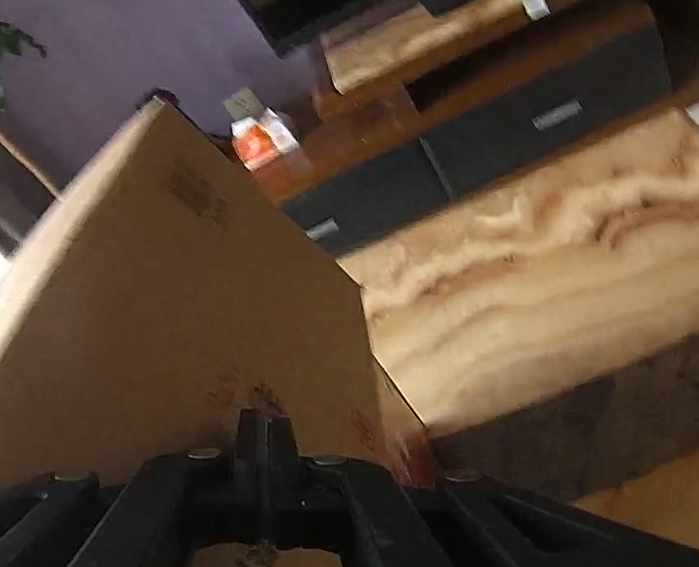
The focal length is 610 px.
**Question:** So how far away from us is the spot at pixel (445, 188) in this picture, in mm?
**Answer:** 1244 millimeters

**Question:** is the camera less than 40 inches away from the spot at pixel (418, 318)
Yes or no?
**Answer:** yes

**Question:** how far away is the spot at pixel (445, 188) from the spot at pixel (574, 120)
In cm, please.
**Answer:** 30.6 centimeters

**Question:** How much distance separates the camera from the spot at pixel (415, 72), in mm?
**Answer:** 1091 millimeters

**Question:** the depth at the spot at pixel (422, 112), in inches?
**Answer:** 45.6 inches

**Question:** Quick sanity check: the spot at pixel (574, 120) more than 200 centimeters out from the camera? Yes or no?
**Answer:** no

